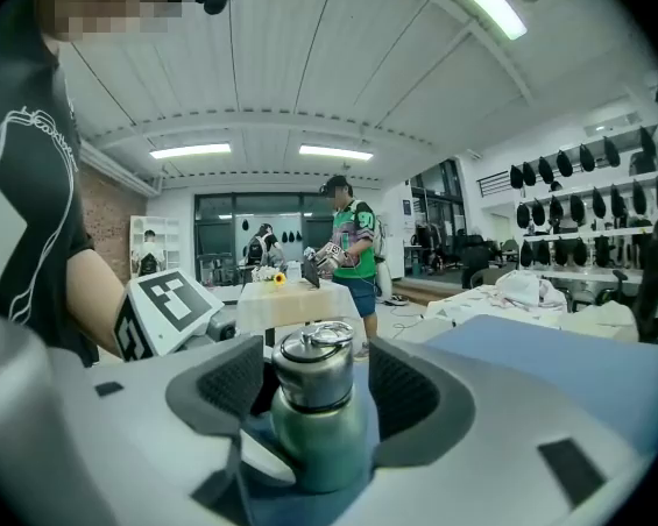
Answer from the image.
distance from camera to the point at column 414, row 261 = 4.48m
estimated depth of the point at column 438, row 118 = 1.85m
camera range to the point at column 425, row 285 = 3.06m
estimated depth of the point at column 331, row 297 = 1.09m
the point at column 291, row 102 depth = 1.58m
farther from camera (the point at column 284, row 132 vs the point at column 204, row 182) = the point at column 204, row 182
